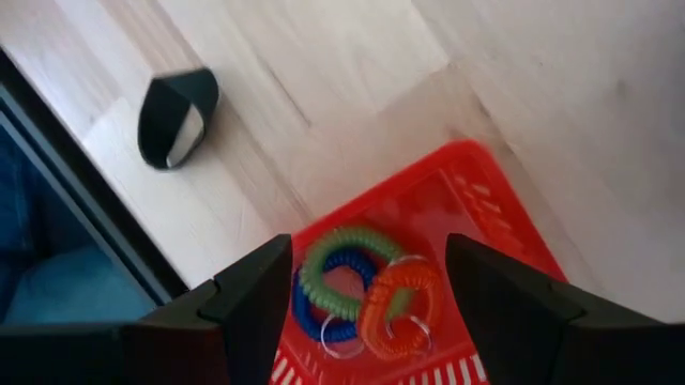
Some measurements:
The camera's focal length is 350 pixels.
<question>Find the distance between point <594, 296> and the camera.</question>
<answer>I'd say 6.8 centimeters.</answer>
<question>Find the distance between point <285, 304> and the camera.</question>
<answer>I'd say 9.3 centimeters.</answer>
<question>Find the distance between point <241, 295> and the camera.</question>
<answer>I'd say 6.6 centimeters.</answer>
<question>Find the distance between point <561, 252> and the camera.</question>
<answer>I'd say 15.5 centimeters.</answer>
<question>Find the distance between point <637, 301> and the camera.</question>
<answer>I'd say 15.3 centimeters.</answer>
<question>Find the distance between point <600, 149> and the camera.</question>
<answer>I'd say 14.2 centimeters.</answer>
